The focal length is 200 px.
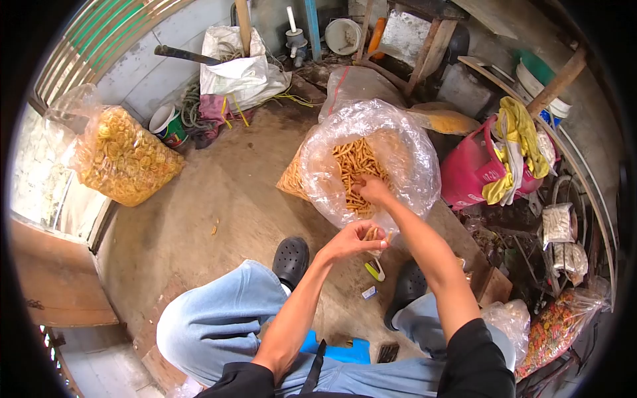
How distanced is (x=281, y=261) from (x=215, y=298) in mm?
333

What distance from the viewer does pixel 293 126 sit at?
0.851 meters

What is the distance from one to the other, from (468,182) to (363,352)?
0.651 metres

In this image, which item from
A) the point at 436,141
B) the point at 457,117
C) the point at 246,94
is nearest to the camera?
the point at 457,117

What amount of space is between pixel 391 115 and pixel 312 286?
0.433 meters

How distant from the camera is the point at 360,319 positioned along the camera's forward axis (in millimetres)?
651

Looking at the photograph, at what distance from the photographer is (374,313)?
2.156ft

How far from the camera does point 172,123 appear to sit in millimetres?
740

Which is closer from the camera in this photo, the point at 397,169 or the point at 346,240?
the point at 346,240

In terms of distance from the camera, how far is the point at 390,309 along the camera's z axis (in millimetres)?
622

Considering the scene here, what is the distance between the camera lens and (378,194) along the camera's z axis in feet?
1.599

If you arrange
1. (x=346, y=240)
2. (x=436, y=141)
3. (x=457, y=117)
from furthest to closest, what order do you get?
(x=436, y=141) → (x=457, y=117) → (x=346, y=240)

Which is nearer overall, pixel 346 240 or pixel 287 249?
pixel 346 240

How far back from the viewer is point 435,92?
39.41 inches

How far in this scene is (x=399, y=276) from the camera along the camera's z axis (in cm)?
66.4

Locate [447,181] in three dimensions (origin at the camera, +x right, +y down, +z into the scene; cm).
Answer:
(46.9, -9.3, 65.2)

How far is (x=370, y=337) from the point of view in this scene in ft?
2.071

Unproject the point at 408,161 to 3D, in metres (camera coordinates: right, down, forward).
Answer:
(0.235, -0.123, 0.507)

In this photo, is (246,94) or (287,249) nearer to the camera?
(287,249)

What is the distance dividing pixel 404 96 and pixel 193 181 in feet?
3.470

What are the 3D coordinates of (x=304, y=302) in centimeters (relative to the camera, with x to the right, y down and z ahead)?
(-3.2, 18.3, 35.8)

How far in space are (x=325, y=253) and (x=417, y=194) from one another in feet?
0.999

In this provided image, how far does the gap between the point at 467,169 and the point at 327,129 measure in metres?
0.445
